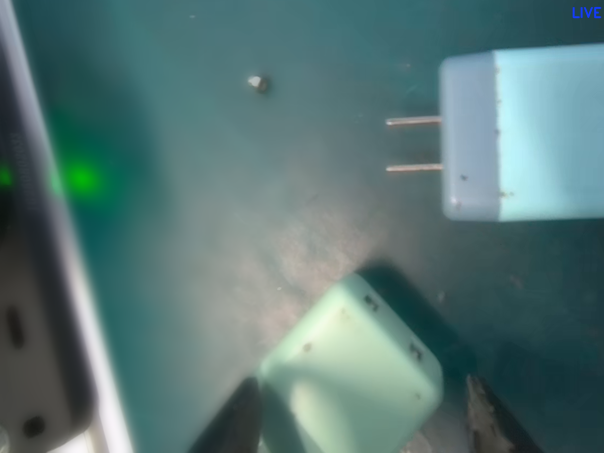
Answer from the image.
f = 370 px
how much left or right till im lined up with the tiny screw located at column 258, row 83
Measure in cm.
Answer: Left by 4.0 cm.
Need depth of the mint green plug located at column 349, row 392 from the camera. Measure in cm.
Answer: 9.2 cm.
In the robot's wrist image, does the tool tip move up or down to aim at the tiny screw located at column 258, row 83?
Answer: Up.
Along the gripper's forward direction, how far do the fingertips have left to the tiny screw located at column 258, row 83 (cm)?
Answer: 7.5 cm.
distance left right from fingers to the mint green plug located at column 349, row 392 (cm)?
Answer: Left by 0.6 cm.
